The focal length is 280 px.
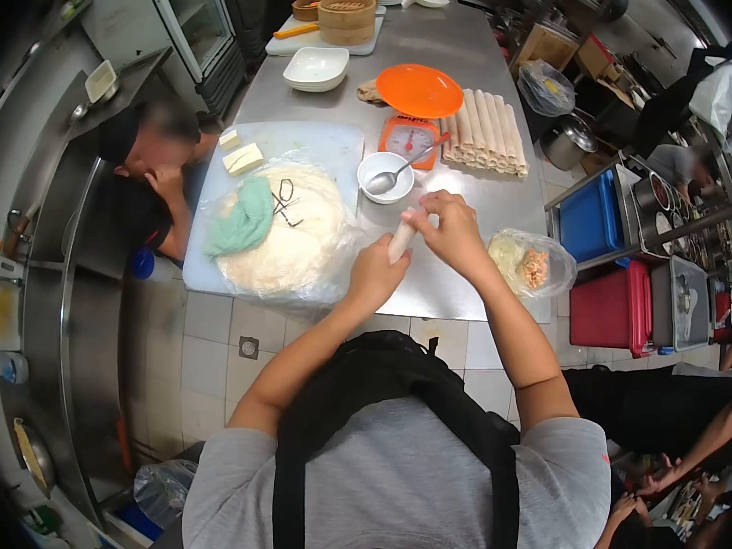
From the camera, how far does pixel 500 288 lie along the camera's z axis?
30.7cm

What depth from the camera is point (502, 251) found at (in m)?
0.508

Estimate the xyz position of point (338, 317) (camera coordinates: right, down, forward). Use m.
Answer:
(-0.035, 0.054, 0.351)

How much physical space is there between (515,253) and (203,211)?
0.628 metres

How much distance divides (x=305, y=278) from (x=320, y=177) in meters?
0.199

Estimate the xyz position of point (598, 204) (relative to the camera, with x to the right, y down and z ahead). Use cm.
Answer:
(109.3, -33.0, 95.1)

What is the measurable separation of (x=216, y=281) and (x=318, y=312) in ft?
0.677

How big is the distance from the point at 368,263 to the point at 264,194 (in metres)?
0.265

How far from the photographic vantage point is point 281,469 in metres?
0.198

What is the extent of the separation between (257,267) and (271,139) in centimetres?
29.0

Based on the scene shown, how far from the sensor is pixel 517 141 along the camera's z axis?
0.541 meters

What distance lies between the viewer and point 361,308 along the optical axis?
0.350m

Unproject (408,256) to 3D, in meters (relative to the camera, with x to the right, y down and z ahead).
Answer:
(0.063, -0.027, 0.410)

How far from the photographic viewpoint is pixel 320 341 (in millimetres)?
349

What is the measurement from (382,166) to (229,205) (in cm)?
30.9

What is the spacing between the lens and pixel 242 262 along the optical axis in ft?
1.561

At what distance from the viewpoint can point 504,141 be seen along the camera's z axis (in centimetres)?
52.6

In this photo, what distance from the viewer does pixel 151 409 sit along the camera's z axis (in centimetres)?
113.1
